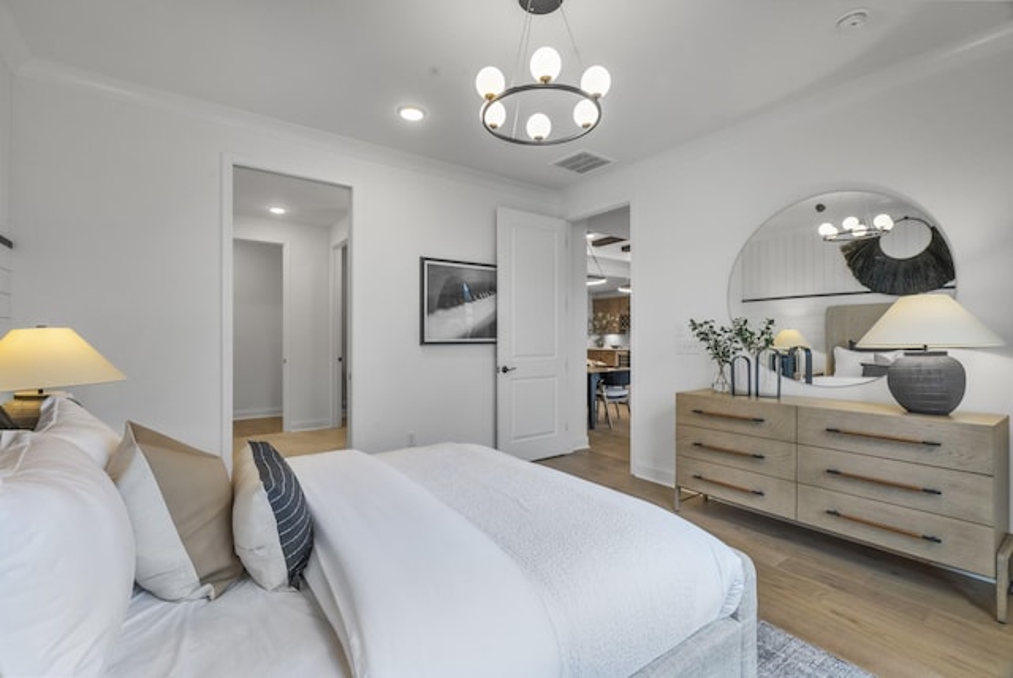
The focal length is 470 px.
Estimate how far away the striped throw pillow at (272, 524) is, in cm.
116.8
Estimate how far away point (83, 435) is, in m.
1.308
